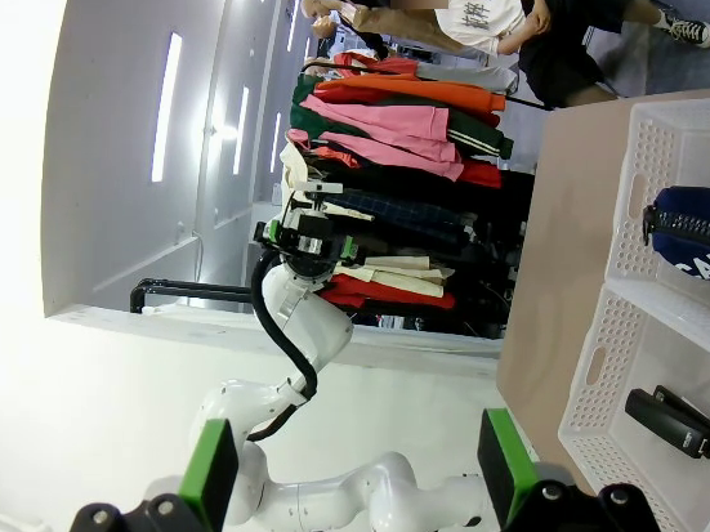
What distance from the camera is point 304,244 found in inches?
25.15

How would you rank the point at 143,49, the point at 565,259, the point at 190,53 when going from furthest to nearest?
the point at 190,53 → the point at 143,49 → the point at 565,259

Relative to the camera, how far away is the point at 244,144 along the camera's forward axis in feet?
15.724

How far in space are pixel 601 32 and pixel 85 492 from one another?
3.435m

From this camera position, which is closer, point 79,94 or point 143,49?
point 79,94

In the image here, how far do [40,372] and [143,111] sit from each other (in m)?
1.627

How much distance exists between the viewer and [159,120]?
2.782 m

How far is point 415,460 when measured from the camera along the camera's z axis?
2.002 metres

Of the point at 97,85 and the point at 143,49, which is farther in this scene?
the point at 143,49

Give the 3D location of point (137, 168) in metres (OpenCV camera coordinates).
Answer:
(-1.317, -0.607, 2.599)

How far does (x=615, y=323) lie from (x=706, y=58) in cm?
138.2

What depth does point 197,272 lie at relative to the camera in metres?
3.981

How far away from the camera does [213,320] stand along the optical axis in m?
2.137

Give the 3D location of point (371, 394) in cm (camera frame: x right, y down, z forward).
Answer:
(7.2, 54.5, 193.6)

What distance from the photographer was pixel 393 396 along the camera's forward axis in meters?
1.940

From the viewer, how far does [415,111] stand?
166.6 centimetres

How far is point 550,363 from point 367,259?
1.319 metres

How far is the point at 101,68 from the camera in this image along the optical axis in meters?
1.970

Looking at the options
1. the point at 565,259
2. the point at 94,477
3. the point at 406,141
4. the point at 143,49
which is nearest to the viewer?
the point at 565,259

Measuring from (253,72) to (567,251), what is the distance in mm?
4678

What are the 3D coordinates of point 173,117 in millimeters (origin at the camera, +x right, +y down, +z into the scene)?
(-1259, -1044, 2997)

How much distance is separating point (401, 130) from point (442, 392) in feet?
3.596
